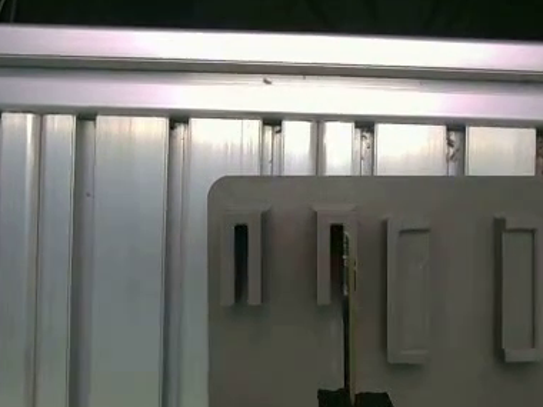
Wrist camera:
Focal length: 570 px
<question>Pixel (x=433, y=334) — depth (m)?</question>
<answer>I'd say 0.233m.</answer>
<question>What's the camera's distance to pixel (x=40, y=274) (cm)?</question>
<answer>It's 24.9cm away.</answer>
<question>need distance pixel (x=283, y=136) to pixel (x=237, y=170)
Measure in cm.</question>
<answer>I get 2.5cm.</answer>
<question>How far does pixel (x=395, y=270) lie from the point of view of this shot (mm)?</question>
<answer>224mm, roughly.</answer>
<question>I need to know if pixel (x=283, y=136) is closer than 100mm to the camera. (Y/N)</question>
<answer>N</answer>
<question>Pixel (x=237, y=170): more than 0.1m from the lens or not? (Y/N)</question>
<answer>Y</answer>
